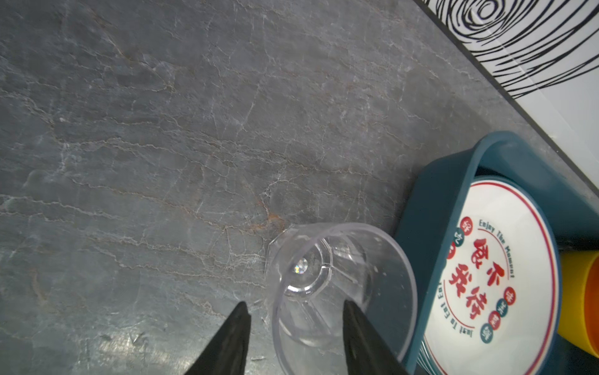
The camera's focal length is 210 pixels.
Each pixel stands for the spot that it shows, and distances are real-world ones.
1. Straight-line distance, point [241, 99] to point [533, 244]?
34.1 cm
2. What's the depth to point [174, 116]?
16.7 cm
3. distance from camera to point [451, 282]?
21.0 cm
4. Could you estimate how far point [241, 99] is from the camera?
18.3 cm
5. What's the depth of point [399, 72] in this frame?
23.6 cm
6. Is point [254, 321] nearer than 30 cm to the camera or not?
Yes
7. please estimate depth for point [533, 244]
23.2 cm
